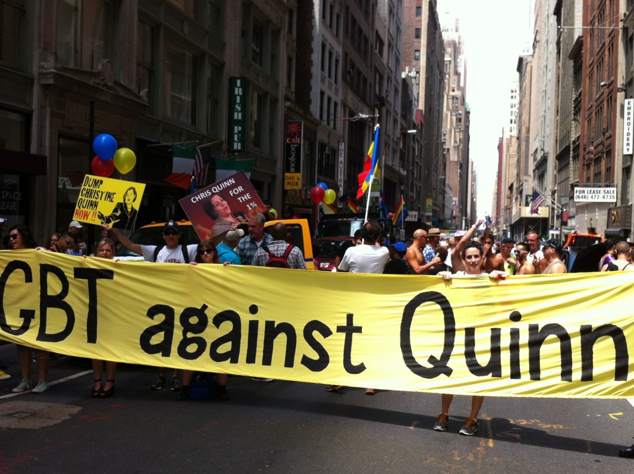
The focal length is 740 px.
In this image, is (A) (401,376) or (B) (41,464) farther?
(A) (401,376)

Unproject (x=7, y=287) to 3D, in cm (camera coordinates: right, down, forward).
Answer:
(-327, 54, 788)

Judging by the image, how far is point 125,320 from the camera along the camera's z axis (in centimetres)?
759

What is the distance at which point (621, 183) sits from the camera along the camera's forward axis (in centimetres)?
3843

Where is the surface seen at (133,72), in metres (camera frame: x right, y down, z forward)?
(-5.13, -4.58, 20.81)

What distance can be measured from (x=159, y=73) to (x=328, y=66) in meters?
24.1

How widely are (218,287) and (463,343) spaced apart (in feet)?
8.04

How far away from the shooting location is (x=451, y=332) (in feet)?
22.0

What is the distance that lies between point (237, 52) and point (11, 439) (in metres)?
24.4

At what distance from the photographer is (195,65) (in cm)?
2609

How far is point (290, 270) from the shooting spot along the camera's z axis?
7.26 meters

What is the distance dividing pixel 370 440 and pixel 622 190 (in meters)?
35.9

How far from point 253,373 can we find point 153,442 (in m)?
1.36

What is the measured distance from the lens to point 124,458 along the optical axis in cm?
562

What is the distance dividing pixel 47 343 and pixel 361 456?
3.66 meters

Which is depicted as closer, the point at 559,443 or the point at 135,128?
the point at 559,443

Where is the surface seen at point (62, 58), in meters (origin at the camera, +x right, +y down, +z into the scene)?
(-6.13, -4.30, 17.91)

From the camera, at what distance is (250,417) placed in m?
7.03

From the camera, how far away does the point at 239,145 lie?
27.8m

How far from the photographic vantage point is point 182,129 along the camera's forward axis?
24.3 metres

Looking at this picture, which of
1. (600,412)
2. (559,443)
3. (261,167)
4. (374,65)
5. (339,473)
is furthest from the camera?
(374,65)

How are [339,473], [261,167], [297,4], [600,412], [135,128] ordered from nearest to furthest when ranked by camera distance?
[339,473] → [600,412] → [135,128] → [261,167] → [297,4]

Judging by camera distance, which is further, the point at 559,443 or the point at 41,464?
the point at 559,443
